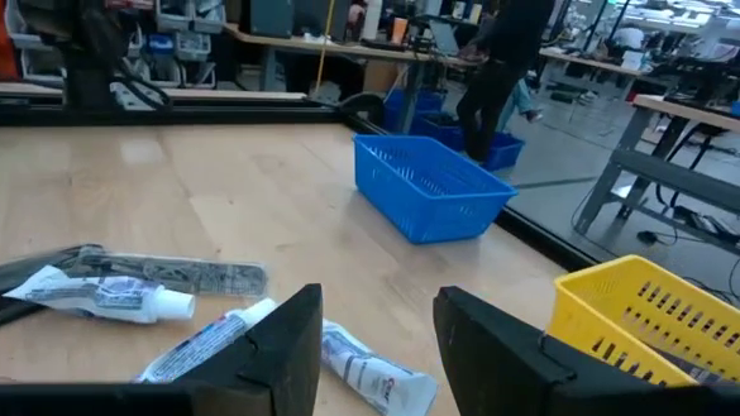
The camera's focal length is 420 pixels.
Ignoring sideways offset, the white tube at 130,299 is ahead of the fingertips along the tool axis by 117 millimeters.
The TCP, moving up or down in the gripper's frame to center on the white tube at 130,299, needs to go 67 millimeters down.
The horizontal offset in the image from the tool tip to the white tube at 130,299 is 132 millimeters left.
